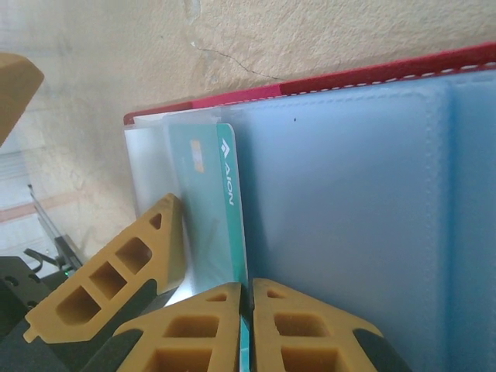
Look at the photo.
Which way and how far, horizontally and vertically, to line the fingers up with the teal credit card? Give it in cm. Digits only. Positive means right and down.

(-1.5, -3.8)

Tell me the distance from the viewpoint to the teal credit card. Give it in cm. Digits only.

10.0

